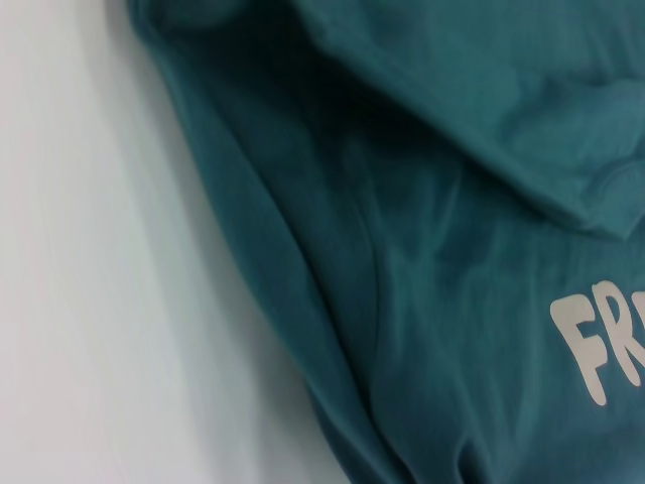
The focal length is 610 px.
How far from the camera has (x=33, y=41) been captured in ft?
0.527

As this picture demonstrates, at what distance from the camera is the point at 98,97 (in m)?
0.169

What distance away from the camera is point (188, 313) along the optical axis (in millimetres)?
179

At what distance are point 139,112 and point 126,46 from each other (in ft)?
0.062

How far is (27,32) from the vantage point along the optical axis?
16.0cm

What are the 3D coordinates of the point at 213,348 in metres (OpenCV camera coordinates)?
(-0.030, 0.031, 0.183)

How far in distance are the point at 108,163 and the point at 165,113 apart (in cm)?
2.4

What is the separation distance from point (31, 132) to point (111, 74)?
28 mm

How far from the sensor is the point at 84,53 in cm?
16.8

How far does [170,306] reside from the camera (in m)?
0.176

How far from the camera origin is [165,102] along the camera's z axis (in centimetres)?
18.1

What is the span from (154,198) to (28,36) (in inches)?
2.03

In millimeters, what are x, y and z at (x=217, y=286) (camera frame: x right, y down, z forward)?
(-30, 13, 185)

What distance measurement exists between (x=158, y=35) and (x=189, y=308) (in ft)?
0.263

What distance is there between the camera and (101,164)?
16.8cm

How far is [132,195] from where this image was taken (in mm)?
172

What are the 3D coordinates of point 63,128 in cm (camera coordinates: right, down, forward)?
(-6.6, -3.1, 16.3)

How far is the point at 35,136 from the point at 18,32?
2.7cm
